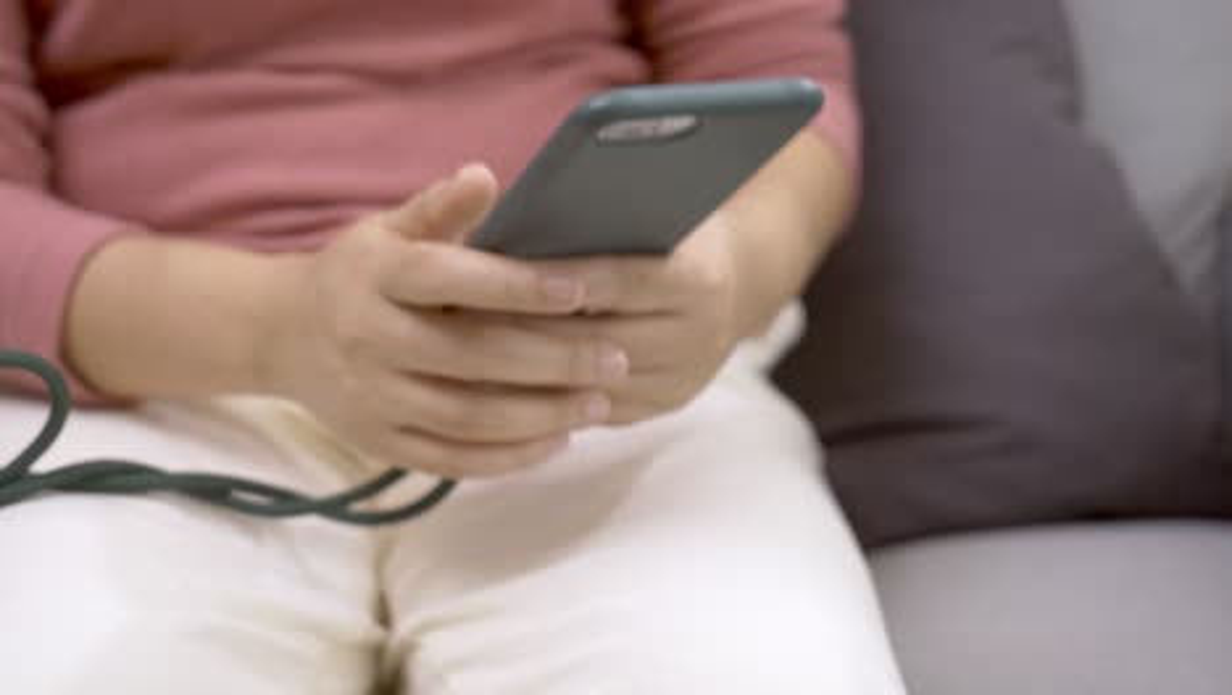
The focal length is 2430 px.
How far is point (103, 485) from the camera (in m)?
0.830
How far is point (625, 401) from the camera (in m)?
0.853
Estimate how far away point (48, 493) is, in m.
0.827
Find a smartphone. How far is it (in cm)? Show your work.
Location: (646, 167)
Edge pixels: (472, 243), (820, 88)
Size in pixels = sqrt((820 - 472)**2 + (243 - 88)**2) = 381 px
Real size ~ 11.5 cm
Distance from the camera = focal length * real size / size in pixels = 2430 * 11.5 / 381 = 73.3 cm
